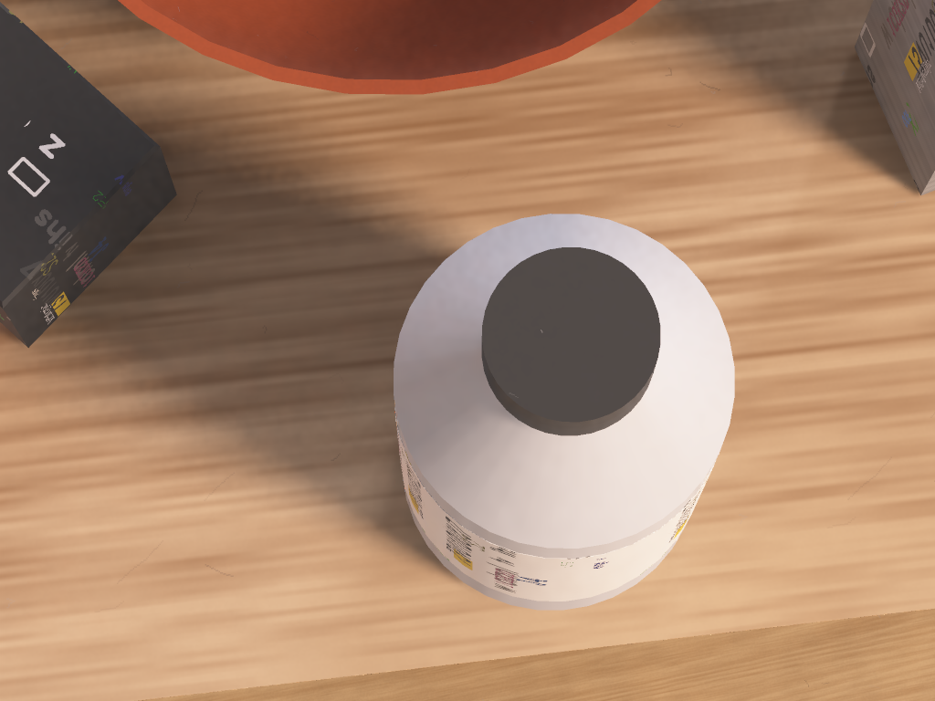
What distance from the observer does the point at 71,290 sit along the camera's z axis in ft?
2.154

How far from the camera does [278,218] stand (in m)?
0.669

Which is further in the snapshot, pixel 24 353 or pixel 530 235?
pixel 24 353

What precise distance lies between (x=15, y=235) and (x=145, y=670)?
93 millimetres

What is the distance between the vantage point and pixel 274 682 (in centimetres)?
64.9

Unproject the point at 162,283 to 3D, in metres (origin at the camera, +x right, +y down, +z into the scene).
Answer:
(-0.064, -0.014, 0.666)

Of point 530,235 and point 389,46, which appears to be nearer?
point 530,235

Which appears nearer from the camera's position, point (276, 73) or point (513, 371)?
point (513, 371)

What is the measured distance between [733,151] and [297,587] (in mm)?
129

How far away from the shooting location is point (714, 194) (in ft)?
2.198

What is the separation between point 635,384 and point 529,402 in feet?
0.059

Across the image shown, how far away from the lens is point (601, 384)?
53.2cm

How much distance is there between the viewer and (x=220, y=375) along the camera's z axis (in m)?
0.662

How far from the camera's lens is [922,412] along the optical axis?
660mm

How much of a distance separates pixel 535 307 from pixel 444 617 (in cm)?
13.3

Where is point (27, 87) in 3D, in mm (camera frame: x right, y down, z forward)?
(-87, -52, 633)

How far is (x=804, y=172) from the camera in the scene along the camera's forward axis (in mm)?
671
